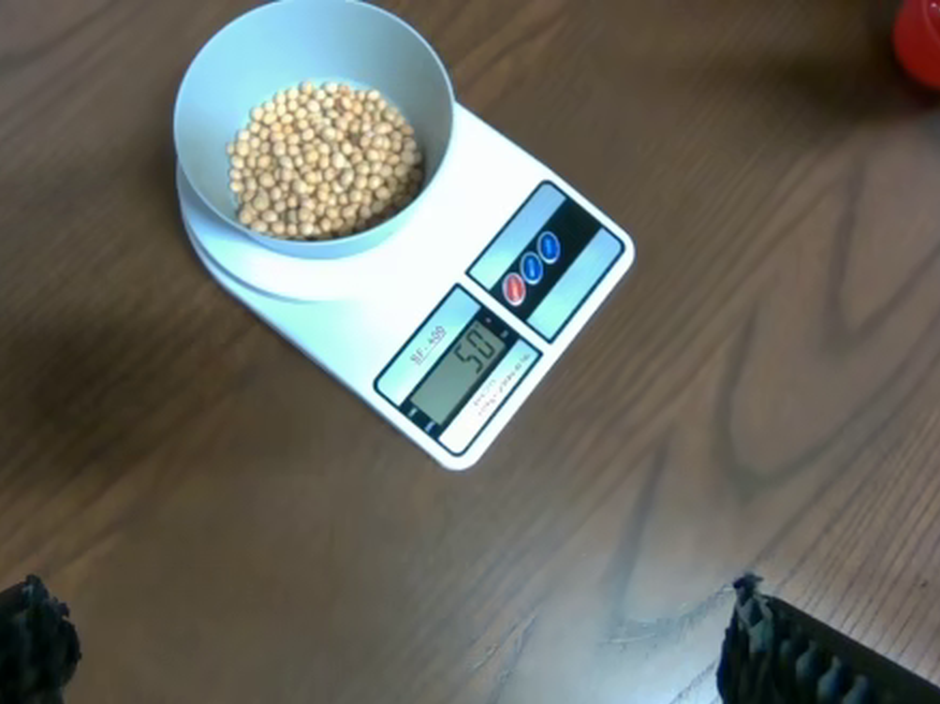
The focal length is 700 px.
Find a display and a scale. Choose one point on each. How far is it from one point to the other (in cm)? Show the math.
Display: pixel (471, 357), depth ≈ 34.1 cm
Scale: pixel (436, 318), depth ≈ 34.2 cm
Offset across the image ≈ 2.5 cm
Depth offset = 34.2 - 34.1 = 0.1 cm
Straight-line distance = √(offset across the image² + depth offset²) = √(2.5² + 0.1²) = 2.5 cm
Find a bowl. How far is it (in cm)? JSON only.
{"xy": [318, 41], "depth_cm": 32.5}
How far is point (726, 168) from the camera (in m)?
0.386
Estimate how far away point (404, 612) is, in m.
0.332
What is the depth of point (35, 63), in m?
0.398
